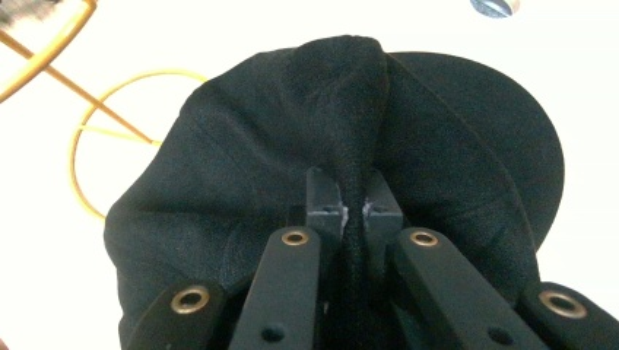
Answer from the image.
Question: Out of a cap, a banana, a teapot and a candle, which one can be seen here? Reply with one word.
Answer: Cap

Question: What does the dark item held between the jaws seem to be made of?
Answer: Soft woven fabric

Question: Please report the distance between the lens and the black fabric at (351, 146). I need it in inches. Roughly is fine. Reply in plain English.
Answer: Along the camera's viewing axis, the black fabric at (351, 146) is 4 inches out.

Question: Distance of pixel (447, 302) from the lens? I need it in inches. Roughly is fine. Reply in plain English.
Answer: By my estimate, pixel (447, 302) is 2 inches from the camera.

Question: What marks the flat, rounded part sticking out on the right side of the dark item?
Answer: A curved seam line runs across it.

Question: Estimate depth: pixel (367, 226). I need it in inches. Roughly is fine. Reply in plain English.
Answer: By my estimate, pixel (367, 226) is 3 inches from the camera.

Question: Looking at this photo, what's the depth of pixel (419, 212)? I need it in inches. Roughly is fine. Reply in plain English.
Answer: The depth at pixel (419, 212) is 5 inches.

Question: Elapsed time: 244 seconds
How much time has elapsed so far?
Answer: So far, 244 seconds have elapsed.

